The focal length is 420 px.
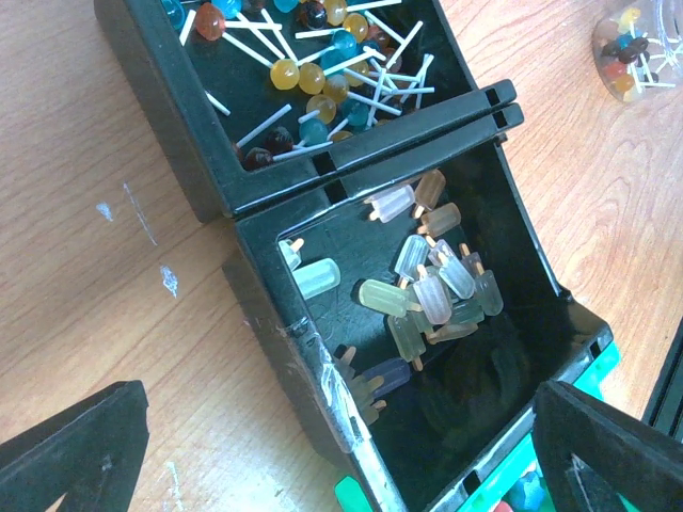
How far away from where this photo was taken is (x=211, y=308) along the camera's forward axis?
18.8cm

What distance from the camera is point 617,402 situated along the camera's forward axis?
32.2 cm

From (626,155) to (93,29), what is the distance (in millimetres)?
413

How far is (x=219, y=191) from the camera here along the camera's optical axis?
116 millimetres

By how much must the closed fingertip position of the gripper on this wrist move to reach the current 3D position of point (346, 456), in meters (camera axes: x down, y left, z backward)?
(0.026, -0.002, -0.032)

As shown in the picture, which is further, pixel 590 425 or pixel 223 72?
pixel 223 72

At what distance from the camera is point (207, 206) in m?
0.171

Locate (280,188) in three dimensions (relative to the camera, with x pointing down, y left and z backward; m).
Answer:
(-0.021, 0.017, -0.124)

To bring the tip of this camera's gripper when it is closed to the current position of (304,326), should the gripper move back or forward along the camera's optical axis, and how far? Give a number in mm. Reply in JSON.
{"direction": "forward", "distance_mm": 27}

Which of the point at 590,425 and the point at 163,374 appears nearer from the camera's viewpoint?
the point at 590,425

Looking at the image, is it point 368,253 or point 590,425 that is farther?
point 368,253

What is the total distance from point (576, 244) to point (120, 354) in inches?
12.47

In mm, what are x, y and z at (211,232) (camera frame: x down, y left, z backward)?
(-12, 58, -192)

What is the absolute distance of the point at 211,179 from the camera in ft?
0.380

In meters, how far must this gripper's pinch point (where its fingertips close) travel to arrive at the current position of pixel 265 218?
0.057

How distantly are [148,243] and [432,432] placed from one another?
14.7cm

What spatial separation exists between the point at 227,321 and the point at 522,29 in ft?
1.022

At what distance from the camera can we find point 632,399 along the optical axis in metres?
0.331

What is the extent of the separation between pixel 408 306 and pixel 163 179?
137 millimetres

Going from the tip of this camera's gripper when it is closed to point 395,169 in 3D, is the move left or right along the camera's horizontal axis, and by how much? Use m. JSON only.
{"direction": "right", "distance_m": 0.020}

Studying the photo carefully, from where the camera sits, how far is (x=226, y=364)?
18.8 centimetres

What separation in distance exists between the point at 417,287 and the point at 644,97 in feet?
1.035

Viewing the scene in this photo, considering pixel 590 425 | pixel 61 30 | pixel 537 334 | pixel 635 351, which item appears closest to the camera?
pixel 590 425

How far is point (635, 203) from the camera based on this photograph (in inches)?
14.50

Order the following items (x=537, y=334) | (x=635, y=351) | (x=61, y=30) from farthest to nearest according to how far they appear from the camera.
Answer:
(x=635, y=351), (x=537, y=334), (x=61, y=30)

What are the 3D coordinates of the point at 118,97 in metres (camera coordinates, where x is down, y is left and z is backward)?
(-0.070, 0.095, -0.180)

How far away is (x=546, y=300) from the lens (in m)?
0.235
